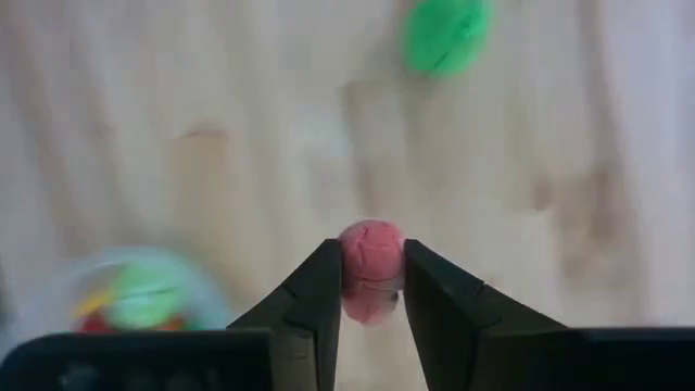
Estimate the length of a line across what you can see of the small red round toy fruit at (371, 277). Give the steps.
Real span: about 3.1 cm
Opposite edges: (371, 219), (371, 324)
Span in pixels = 324 - 219 = 105 px
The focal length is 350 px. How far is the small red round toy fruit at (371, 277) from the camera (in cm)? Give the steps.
Distance = focal length * real span / span in pixels = 350 * 3.1 / 105 = 10.3 cm
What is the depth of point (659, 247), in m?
0.261
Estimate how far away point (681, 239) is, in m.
0.259
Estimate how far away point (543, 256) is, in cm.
27.0
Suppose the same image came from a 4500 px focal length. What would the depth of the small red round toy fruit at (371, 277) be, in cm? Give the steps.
Distance = focal length * real span / span in pixels = 4500 * 3.1 / 105 = 132.9 cm
